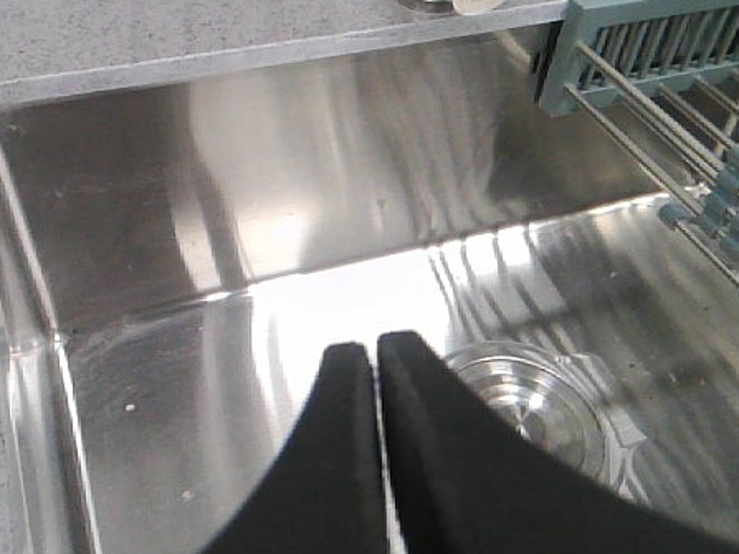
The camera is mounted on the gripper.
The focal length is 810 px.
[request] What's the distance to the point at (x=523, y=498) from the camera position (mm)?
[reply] about 73 mm
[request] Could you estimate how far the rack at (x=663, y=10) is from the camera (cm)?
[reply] about 54.1 cm
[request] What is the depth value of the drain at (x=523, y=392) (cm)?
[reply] about 55.9 cm
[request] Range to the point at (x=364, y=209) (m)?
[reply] about 0.580 m
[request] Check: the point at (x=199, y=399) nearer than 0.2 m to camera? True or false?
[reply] false
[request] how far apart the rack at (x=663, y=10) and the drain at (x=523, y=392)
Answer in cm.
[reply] about 26.7 cm
